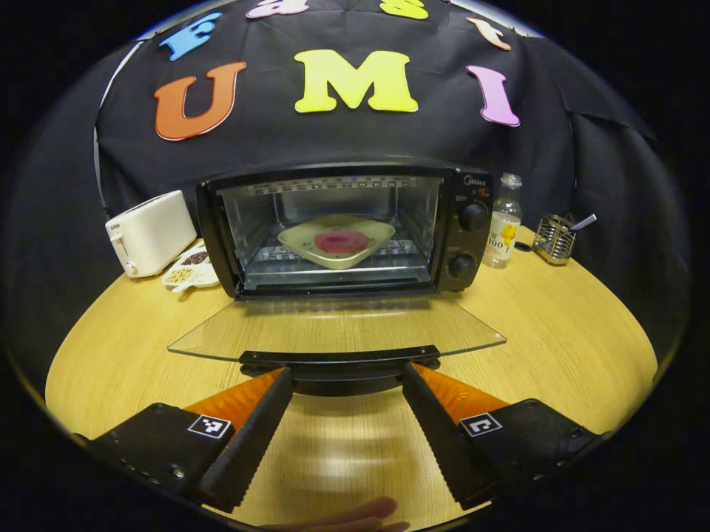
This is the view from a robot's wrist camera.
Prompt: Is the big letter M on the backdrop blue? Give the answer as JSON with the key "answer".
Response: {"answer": "no"}

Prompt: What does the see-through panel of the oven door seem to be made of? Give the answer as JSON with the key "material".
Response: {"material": "glass"}

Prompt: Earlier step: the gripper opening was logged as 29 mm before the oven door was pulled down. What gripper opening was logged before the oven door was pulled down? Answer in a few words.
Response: 29 mm

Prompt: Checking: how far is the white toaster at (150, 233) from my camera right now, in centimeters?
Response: Approximately 35.2 centimeters.

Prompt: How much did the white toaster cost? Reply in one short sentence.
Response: I can't tell its price from the photo.

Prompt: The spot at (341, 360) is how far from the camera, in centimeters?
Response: Approximately 14.9 centimeters.

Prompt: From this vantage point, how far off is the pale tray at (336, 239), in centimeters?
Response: Approximately 35.8 centimeters.

